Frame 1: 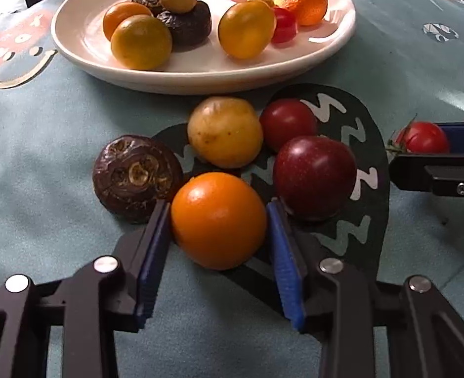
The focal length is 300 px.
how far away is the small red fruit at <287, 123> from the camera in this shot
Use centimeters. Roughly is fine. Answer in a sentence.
I'd say 15 centimeters.

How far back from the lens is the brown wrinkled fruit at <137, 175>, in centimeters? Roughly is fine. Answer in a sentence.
It's about 13 centimeters away.

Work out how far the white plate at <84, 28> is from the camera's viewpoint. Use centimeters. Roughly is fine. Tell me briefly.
Approximately 21 centimeters.

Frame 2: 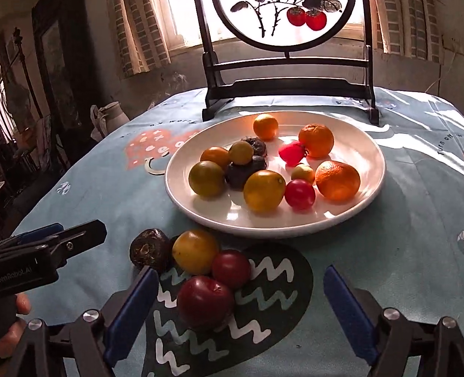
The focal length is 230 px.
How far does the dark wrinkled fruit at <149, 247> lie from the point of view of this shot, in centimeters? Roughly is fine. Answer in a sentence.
I'd say 19 centimeters.

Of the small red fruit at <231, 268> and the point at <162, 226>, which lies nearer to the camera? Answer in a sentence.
The small red fruit at <231, 268> is in front.

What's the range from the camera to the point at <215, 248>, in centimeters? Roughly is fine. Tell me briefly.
18 centimeters.

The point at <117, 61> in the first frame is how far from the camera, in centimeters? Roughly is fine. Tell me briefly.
Around 17 centimeters.

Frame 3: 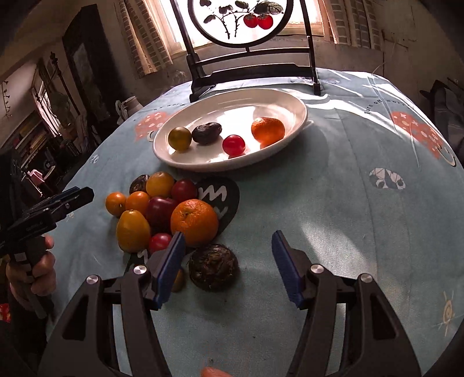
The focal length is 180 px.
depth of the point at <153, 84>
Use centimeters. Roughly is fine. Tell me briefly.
117 centimeters, roughly.

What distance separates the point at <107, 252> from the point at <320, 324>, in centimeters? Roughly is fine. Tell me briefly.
Around 24 centimeters, point to point.

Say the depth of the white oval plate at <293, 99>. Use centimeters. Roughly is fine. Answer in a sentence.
The camera is 27 centimeters from the white oval plate at <293, 99>.

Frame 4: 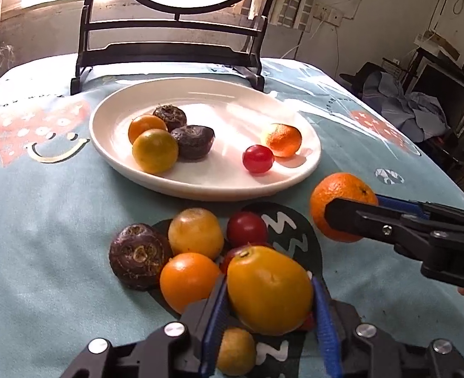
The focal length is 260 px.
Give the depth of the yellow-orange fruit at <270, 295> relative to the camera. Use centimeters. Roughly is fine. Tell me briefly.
Roughly 9 centimeters from the viewpoint.

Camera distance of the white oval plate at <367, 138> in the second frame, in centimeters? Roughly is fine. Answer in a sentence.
That's 24 centimeters.

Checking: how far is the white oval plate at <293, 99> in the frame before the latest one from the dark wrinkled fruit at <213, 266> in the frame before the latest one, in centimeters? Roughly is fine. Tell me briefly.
Close to 28 centimeters.

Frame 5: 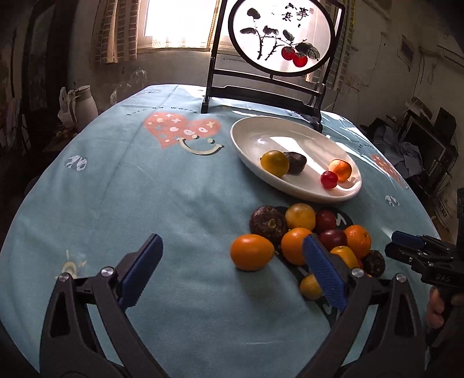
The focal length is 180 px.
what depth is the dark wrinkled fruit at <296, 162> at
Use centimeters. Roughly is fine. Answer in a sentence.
It's roughly 26 centimeters from the lens.

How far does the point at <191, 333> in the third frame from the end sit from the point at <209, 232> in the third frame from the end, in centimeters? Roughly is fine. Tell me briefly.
Around 9 centimeters.

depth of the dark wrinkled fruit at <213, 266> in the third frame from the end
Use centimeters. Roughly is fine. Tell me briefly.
Looks like 13 centimeters.

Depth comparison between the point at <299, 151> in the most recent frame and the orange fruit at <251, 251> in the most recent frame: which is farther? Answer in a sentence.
That's the point at <299, 151> in the most recent frame.

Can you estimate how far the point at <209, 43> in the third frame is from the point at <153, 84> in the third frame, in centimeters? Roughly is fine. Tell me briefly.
Somewhere around 60 centimeters.

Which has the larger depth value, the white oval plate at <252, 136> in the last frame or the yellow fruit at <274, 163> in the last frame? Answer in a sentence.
I'd go with the white oval plate.

